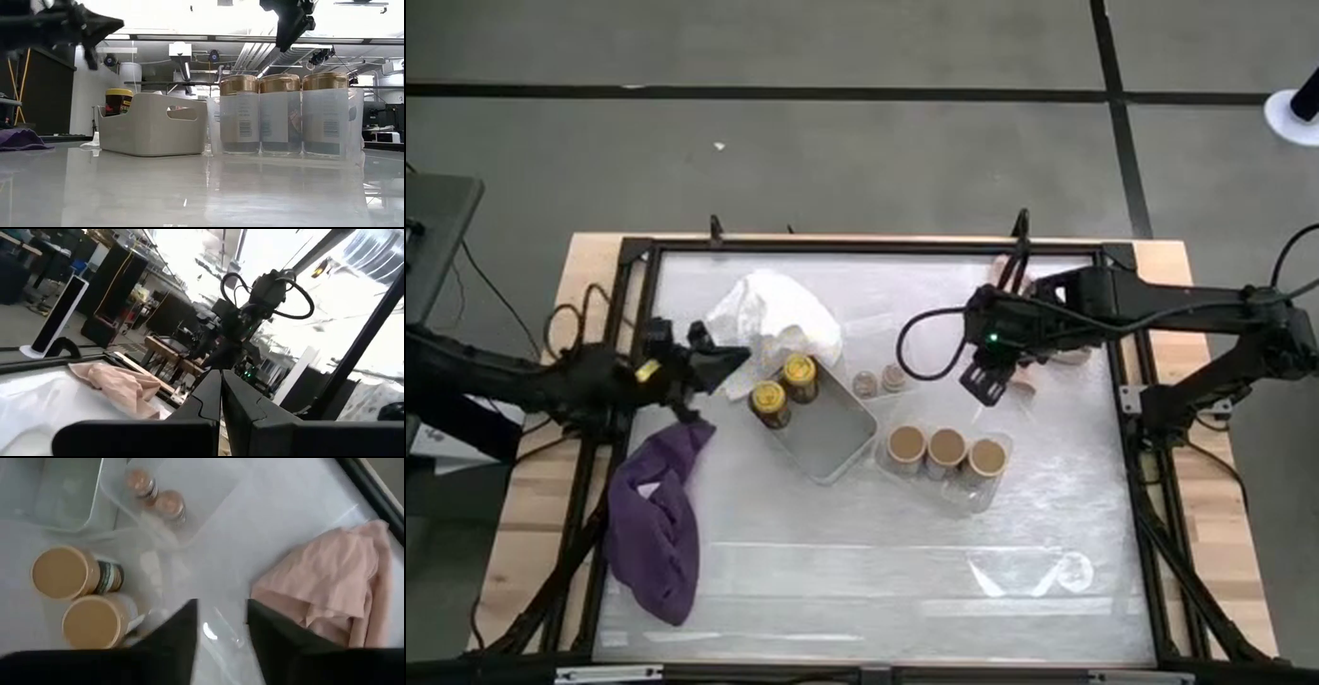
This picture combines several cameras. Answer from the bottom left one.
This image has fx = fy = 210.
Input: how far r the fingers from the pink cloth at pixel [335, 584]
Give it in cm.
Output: 22.2 cm
